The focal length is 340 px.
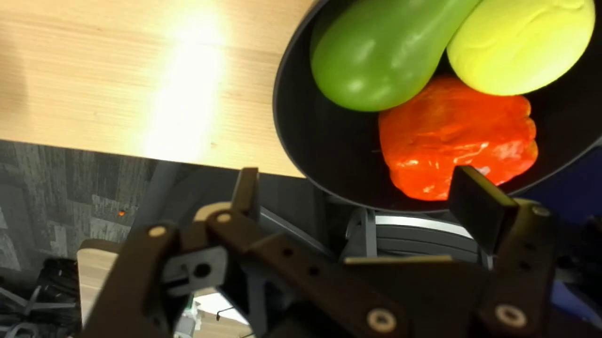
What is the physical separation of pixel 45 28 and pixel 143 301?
22.5 cm

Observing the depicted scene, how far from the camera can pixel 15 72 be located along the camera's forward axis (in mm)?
247

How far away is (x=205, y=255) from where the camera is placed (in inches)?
4.09

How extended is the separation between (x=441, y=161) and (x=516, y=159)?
0.040 metres

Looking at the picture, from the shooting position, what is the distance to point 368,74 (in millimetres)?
164

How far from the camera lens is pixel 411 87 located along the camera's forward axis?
0.558 ft

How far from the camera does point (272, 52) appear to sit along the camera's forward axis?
0.224m

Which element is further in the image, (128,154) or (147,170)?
(147,170)

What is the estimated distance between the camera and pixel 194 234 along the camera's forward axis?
10.9 centimetres

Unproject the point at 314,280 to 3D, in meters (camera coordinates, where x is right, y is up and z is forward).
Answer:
(0.003, -0.025, 0.079)

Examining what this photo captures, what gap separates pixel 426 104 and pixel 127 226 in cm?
231.7

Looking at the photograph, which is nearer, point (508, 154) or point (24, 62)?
point (508, 154)

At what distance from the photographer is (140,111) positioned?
0.268 metres

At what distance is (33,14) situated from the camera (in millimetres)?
214

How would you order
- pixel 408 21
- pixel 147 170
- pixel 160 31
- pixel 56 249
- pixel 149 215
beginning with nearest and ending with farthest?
pixel 408 21, pixel 160 31, pixel 149 215, pixel 147 170, pixel 56 249

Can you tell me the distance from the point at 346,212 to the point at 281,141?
1332 millimetres

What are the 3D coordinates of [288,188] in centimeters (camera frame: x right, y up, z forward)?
(-5.4, -6.8, 136.0)

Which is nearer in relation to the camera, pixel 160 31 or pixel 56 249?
pixel 160 31

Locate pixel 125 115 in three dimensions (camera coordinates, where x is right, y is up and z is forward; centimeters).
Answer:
(-13.9, 4.4, 27.2)

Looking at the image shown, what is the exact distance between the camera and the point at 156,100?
0.259m

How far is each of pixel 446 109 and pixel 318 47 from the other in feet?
0.237

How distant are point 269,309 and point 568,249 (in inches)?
3.77

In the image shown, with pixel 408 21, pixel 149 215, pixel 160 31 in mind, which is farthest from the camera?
pixel 149 215
